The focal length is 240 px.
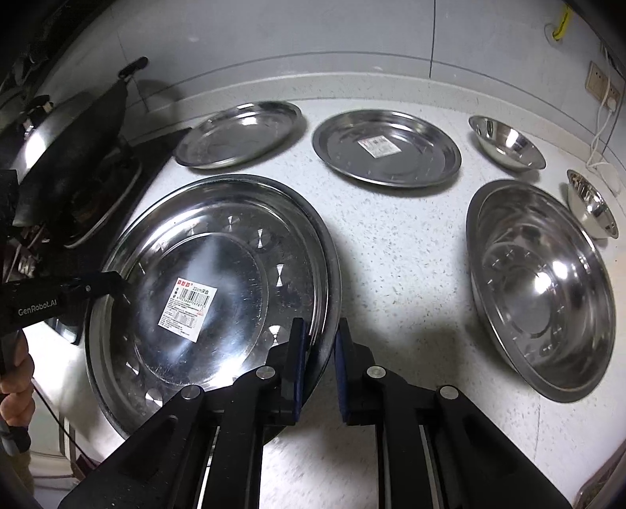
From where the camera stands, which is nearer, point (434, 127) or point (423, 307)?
point (423, 307)

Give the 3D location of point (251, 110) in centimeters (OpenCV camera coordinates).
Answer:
(-10.2, -24.0, 34.4)

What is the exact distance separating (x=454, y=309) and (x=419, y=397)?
12.8 centimetres

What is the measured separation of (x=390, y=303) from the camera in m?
0.173

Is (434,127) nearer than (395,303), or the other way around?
(395,303)

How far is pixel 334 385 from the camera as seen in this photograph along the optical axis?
14.0 cm

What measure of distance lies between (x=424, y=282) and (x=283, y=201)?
0.124 meters

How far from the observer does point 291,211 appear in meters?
0.147

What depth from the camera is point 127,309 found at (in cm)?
13.1

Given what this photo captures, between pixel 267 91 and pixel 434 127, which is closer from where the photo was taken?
pixel 434 127

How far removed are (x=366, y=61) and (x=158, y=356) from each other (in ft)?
1.563

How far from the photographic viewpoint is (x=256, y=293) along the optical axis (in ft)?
0.435

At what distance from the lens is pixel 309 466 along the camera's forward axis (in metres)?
0.113

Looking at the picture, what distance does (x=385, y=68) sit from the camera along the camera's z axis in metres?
0.318

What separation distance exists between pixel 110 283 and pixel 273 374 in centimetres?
14.0

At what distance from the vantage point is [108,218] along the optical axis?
0.258m

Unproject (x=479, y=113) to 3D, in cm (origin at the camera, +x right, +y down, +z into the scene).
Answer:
(32.0, -27.6, 32.9)

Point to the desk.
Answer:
(392,254)
